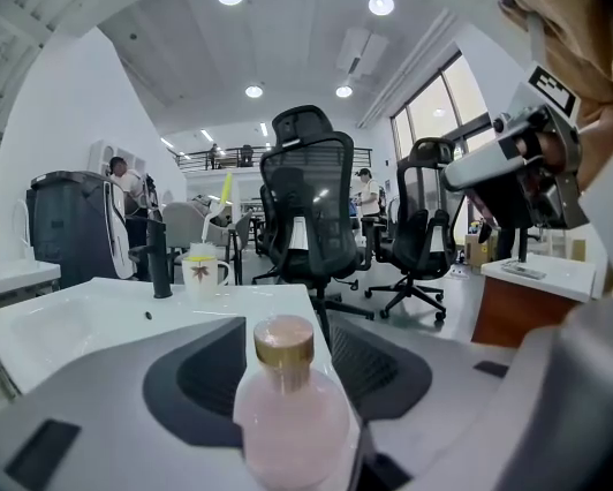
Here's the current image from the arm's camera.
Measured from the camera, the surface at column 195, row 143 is 16 feet away.
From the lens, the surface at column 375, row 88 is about 13 feet away.
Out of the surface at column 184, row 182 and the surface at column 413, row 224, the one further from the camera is the surface at column 184, row 182.
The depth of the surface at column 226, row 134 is 17 feet.
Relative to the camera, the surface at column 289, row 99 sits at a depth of 14 feet.
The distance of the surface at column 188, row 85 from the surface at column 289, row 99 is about 10 feet.
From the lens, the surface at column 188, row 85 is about 10 feet away.
